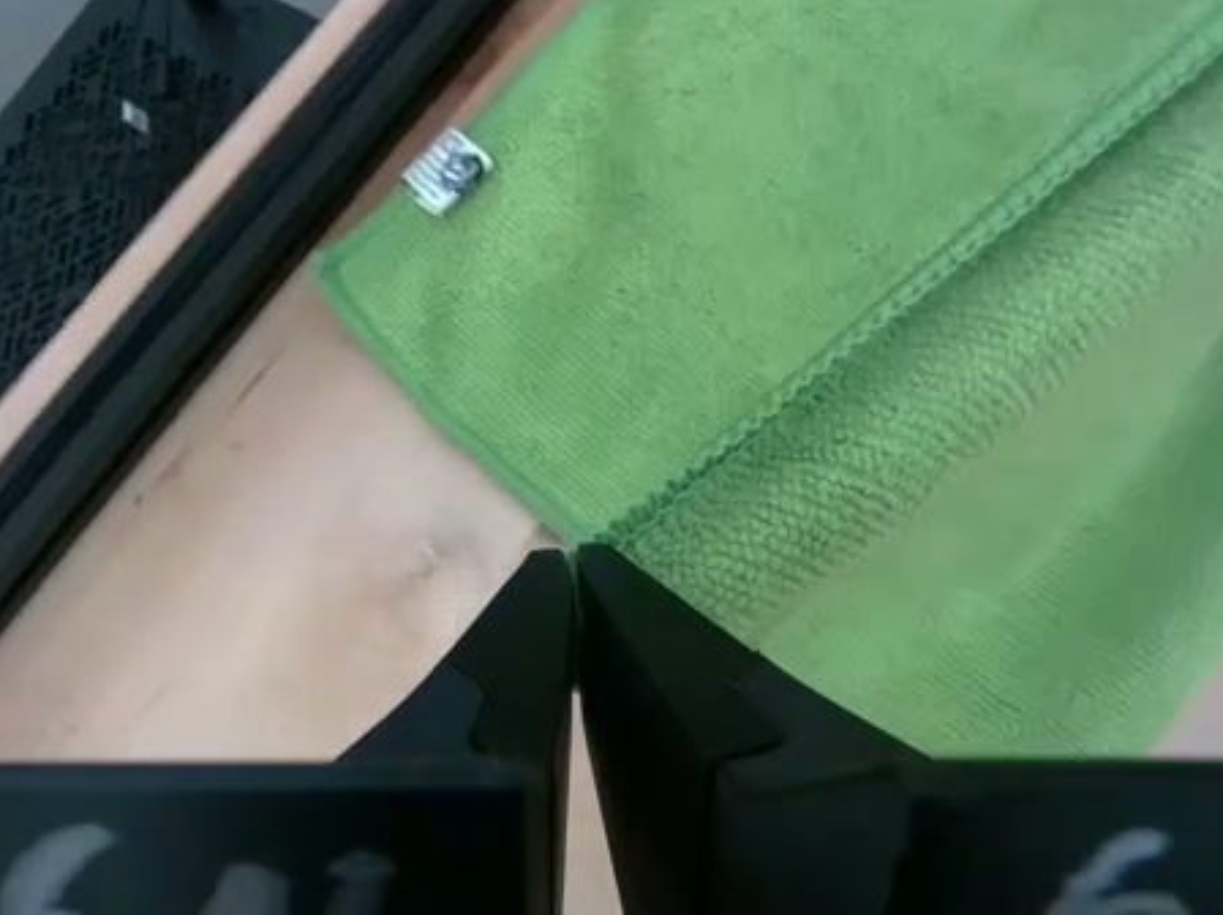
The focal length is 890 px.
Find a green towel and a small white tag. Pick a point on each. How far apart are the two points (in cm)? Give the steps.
Green towel: at (862, 311), depth ~ 21.2 cm
Small white tag: at (456, 164), depth ~ 23.4 cm
Gap across the image ~ 10.7 cm
Depth gap = 23.4 - 21.2 = 2.2 cm
Straight-line distance = sqrt(gap across the image**2 + depth gap**2) = sqrt(10.7**2 + 2.2**2) = 10.9 cm
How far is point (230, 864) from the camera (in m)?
0.036
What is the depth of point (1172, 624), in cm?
18.5
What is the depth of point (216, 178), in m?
0.234
